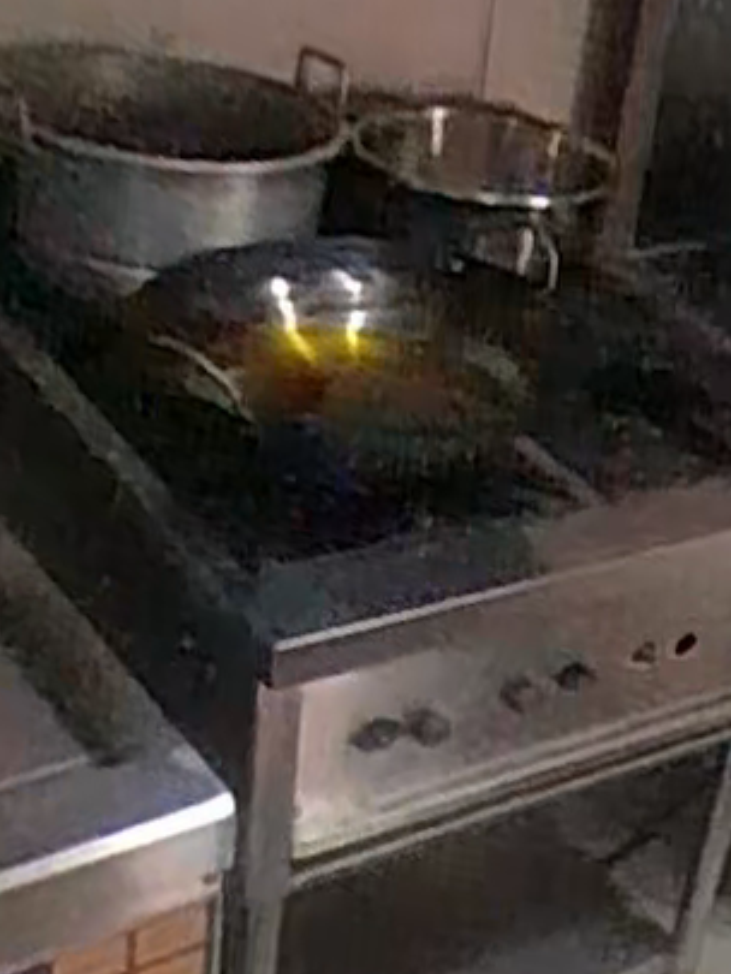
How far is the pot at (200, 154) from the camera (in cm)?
165.5
